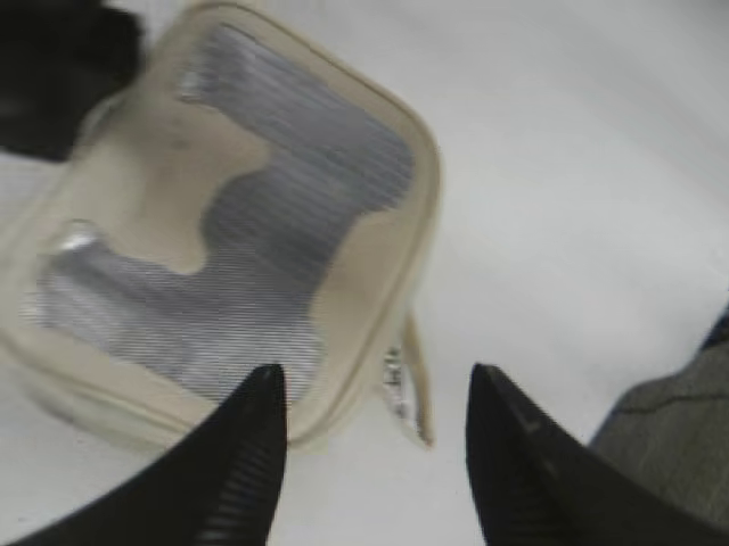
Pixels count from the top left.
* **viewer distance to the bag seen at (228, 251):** 22.7 cm.
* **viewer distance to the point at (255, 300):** 22.2 cm.
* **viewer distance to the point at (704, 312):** 40.7 cm.
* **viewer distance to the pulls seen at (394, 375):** 36.3 cm.
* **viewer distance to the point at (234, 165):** 23.9 cm.
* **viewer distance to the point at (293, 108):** 25.1 cm.
